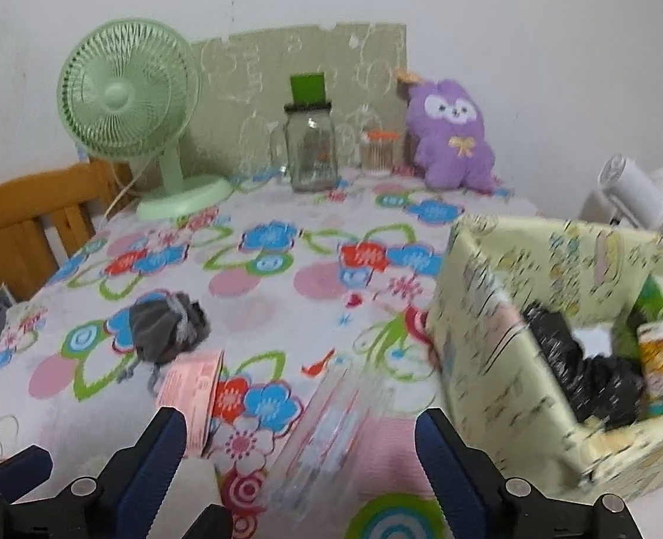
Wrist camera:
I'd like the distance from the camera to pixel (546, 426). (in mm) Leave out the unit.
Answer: 90
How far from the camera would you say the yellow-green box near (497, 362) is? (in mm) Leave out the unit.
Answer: 129
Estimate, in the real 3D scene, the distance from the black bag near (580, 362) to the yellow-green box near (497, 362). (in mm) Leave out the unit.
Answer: 107
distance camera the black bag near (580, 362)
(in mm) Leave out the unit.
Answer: 182
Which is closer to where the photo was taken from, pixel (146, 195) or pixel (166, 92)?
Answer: pixel (166, 92)
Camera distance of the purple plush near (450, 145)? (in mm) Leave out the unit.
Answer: 522
